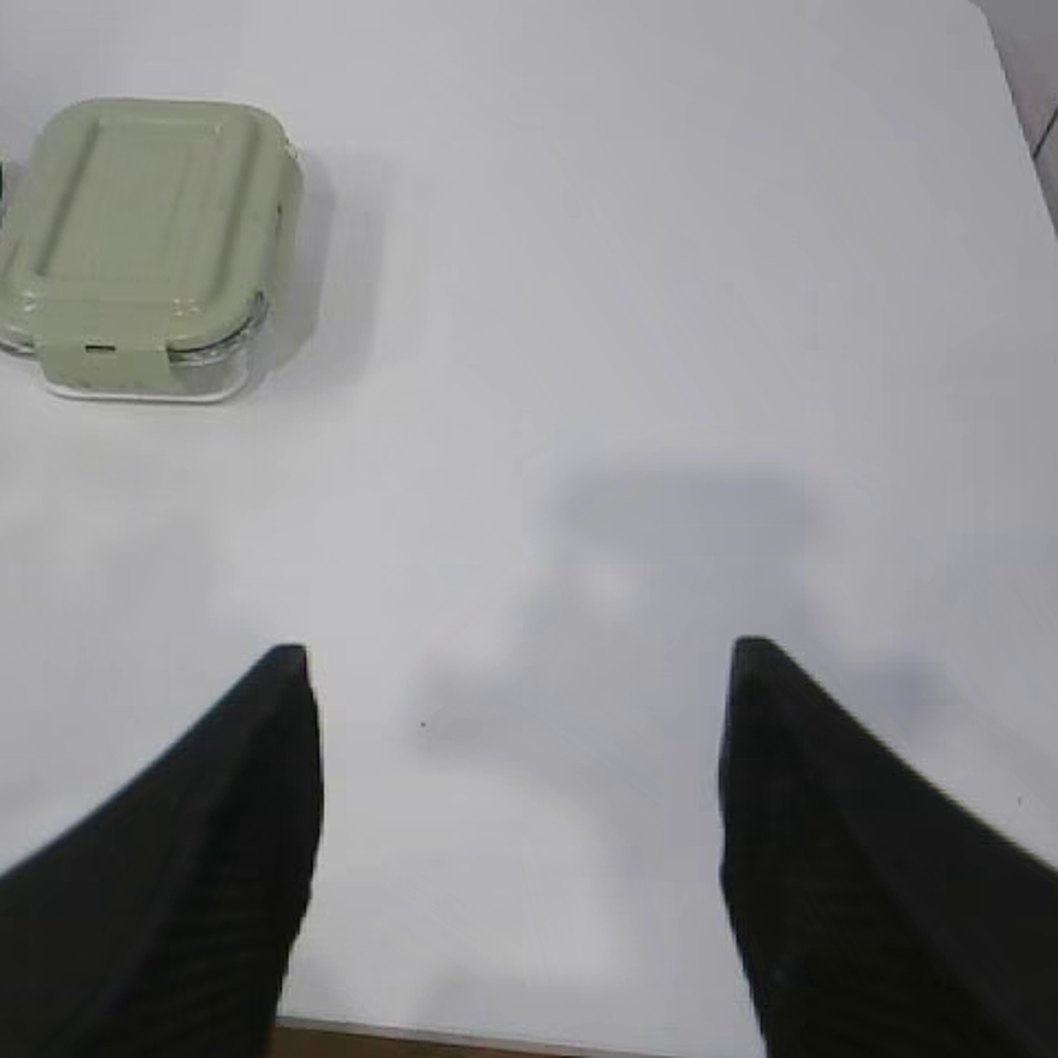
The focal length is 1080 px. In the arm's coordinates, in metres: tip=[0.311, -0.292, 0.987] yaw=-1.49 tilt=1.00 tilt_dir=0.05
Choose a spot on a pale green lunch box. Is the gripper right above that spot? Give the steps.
Pale green lunch box: at (137, 263)
Going straight down, the gripper lands at: (475, 1013)
Offset right in the picture ≈ -0.124 m
Offset up in the picture ≈ 0.241 m
Picture right, in the arm's axes = (cos(yaw), sin(yaw)) = (cos(-1.49), sin(-1.49)) = (0.081, -0.997)
Picture up, in the arm's axes = (-sin(yaw), cos(yaw)) = (0.997, 0.081)
Move = offset right * picture right + offset up * picture up = -0.124 * (0.081, -0.997) + 0.241 * (0.997, 0.081) = (0.230, 0.143) m
New position = tip + move = (0.311, -0.292) + (0.230, 0.143) = (0.541, -0.149) m
Length of the move = sqrt(0.230^2 + 0.143^2) = 0.271 m
Lined up (within 0.02 m)? 0.271 >= 0.02, so no
